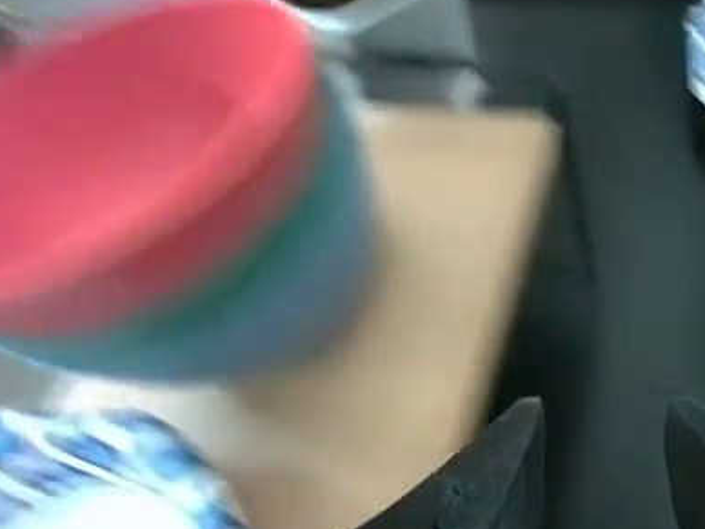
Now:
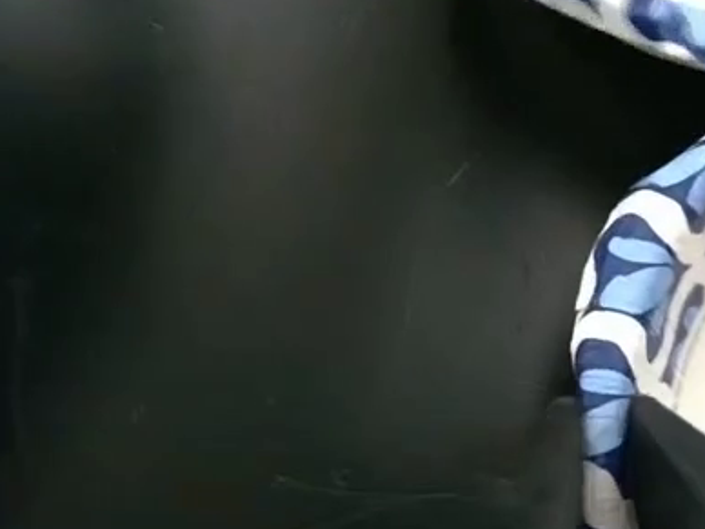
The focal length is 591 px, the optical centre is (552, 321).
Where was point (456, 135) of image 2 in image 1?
out of view
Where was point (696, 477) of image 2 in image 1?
on the gripper
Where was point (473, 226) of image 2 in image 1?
out of view
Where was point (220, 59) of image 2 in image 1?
out of view
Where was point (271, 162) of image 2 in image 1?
out of view
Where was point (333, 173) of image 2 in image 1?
out of view
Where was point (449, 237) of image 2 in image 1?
out of view
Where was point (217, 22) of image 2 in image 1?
out of view
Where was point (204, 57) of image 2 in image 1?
out of view
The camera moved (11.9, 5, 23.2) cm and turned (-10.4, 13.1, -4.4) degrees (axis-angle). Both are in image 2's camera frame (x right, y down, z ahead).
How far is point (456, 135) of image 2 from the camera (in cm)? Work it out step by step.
Same point in image 1: out of view, so can't triangulate
Depth by eye ~ 16.5 cm
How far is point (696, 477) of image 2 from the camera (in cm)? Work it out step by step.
Same point in image 1: it moves with the camera, so can't triangulate
Depth by eye ~ 7.3 cm
